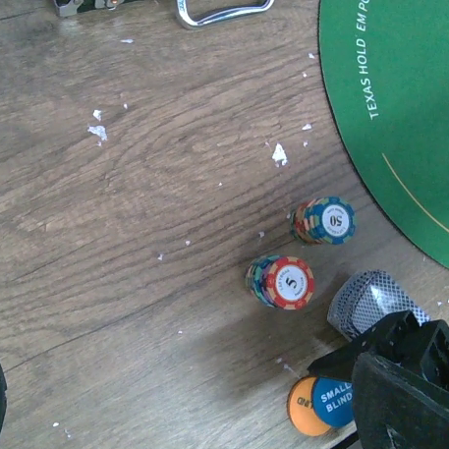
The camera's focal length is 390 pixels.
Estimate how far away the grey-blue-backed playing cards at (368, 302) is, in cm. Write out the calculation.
Real span ≈ 7.0 cm
Endpoints: (327, 312), (406, 293)
Span in the image = √((406 − 327)² + (312 − 293)²) = 81 px
Depth = focal length × real span ÷ span in the image = 390 × 7.0 ÷ 81 = 33.7 cm
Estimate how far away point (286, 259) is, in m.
0.29
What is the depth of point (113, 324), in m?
0.30
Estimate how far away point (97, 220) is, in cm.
30.4
